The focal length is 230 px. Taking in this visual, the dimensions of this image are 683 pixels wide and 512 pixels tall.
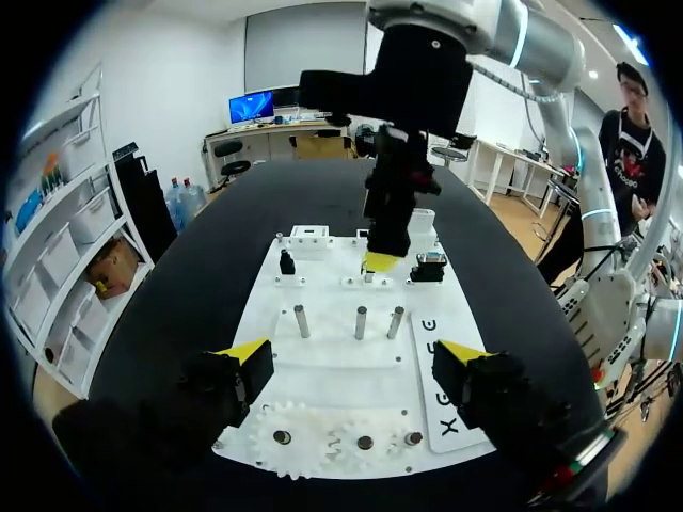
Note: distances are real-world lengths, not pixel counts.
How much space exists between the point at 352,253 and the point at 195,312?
0.718ft

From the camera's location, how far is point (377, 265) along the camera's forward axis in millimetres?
168

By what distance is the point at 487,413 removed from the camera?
2.08 inches

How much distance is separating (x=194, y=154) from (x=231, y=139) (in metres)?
0.539

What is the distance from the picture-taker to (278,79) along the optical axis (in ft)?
7.301

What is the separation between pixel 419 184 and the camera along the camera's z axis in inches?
5.27

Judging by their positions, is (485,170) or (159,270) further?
(485,170)

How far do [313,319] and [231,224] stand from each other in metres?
0.276

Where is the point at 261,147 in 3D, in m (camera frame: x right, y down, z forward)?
(-1.228, -1.543, 2.619)

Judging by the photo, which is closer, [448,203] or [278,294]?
[278,294]

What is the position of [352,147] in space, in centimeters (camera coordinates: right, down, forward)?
(0.5, -85.2, 154.8)

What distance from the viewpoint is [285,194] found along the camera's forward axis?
474 mm

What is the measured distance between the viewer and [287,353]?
0.185 metres

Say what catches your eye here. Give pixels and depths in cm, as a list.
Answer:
- board (332, 364): 18.0 cm

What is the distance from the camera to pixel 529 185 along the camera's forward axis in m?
2.449

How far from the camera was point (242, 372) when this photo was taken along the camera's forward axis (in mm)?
72

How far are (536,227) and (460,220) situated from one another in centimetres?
250.6

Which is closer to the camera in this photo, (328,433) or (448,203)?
(328,433)
